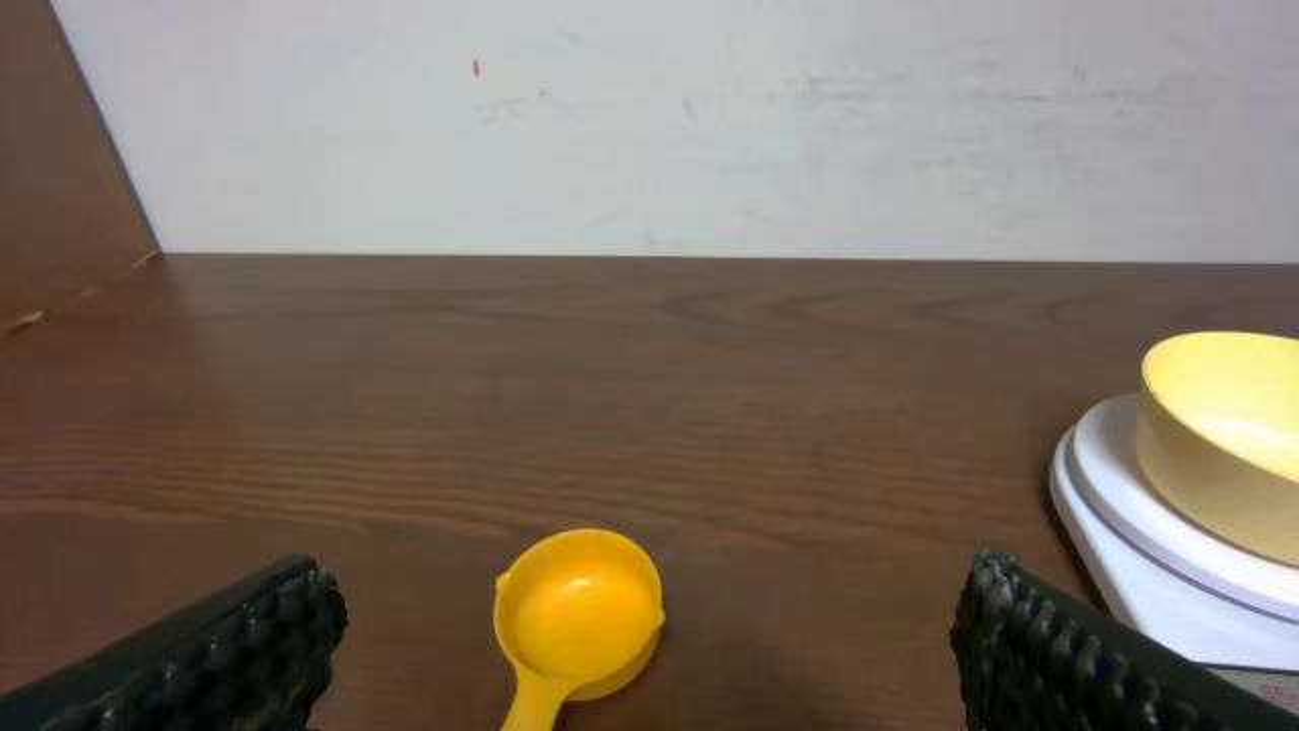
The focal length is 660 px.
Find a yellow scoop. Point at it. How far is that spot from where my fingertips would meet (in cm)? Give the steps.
Where the fingertips would meet: pixel (647, 599), depth: about 9.5 cm
Yellow scoop: pixel (579, 589), depth: about 28.0 cm
Ahead = object depth - fingertip depth = 28.0 - 9.5 = 18.5 cm
Right of the fingertips: about -3.1 cm
Down from the fingertips: about 6.1 cm
Straight-line distance = sqrt(ahead^2 + right^2 + down^2) = sqrt(18.5^2 + (-3.1)^2 + 6.1^2) = 19.7 cm
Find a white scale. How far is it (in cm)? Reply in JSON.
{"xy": [1206, 597], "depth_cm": 25.2}
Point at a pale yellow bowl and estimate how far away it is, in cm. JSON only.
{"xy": [1220, 376], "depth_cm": 30.6}
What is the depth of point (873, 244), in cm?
59.2
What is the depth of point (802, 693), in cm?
24.9
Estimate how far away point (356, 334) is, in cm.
49.8
